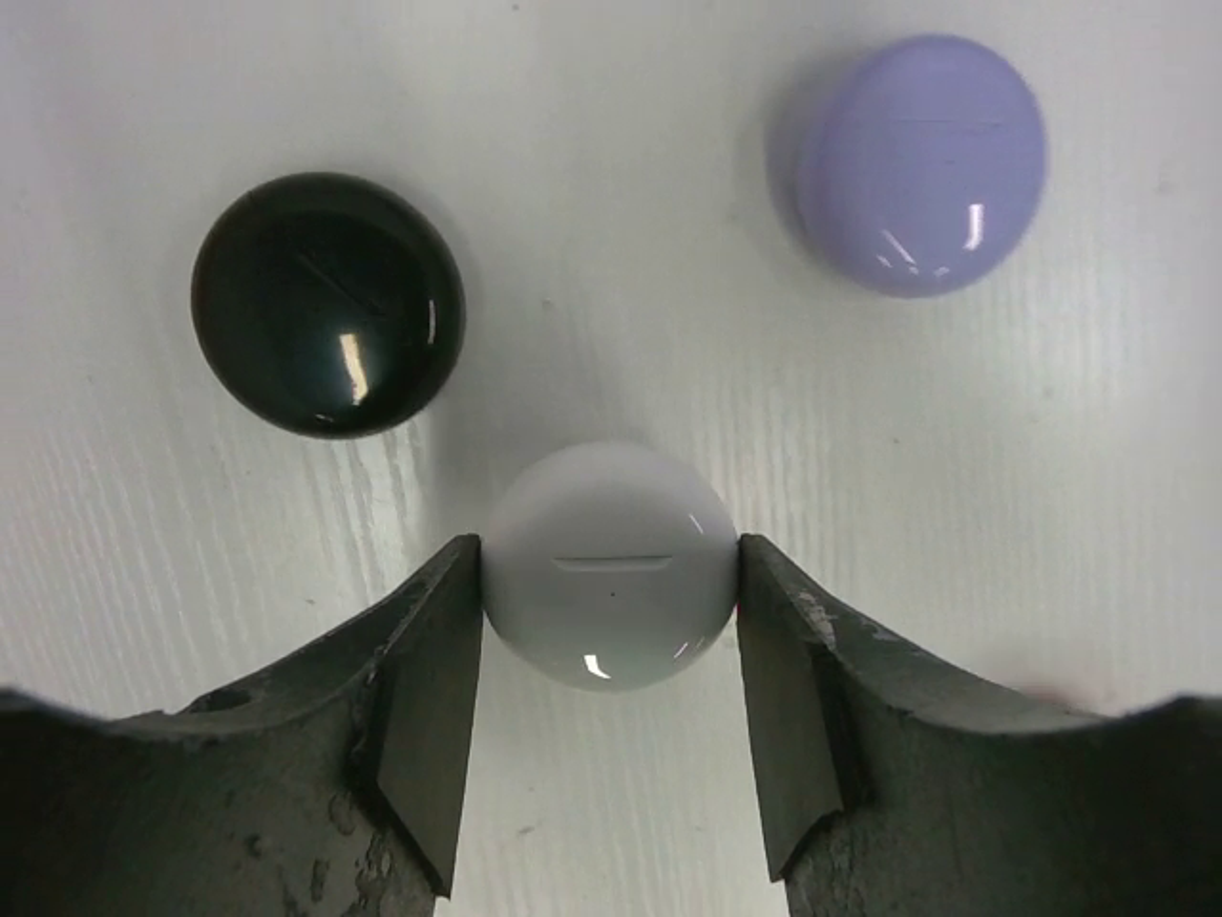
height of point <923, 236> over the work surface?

roughly 1.7 cm

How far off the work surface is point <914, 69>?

roughly 1.8 cm

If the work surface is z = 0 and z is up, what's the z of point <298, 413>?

roughly 1.7 cm

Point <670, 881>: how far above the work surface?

roughly 0.0 cm

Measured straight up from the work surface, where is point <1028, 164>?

roughly 1.7 cm

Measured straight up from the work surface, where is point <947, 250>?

roughly 1.7 cm

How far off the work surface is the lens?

roughly 15.8 cm

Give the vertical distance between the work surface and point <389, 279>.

roughly 1.7 cm

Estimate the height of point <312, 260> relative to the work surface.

roughly 1.7 cm

